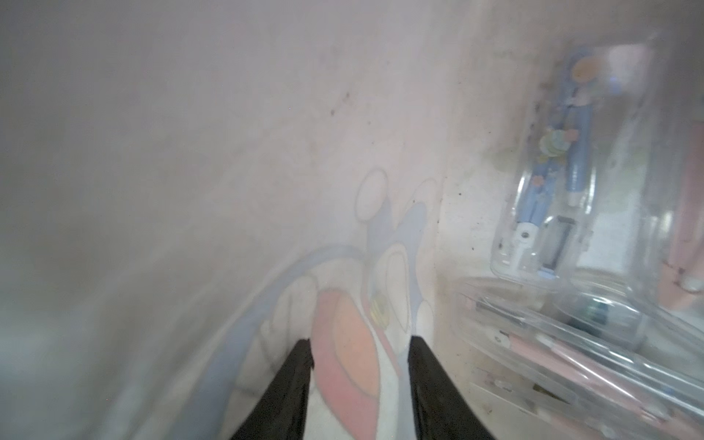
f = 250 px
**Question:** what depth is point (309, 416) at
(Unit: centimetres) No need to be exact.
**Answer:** 11 centimetres.

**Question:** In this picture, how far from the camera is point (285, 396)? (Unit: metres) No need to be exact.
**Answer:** 0.07 metres or so.

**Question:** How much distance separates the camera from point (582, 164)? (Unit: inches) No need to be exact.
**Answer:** The depth is 7 inches.

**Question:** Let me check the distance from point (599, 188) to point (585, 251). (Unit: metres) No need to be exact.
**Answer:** Estimated: 0.04 metres.

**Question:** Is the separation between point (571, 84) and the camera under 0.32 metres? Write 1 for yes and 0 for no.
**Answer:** 1

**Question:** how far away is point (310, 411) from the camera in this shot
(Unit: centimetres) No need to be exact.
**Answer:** It's about 11 centimetres away.

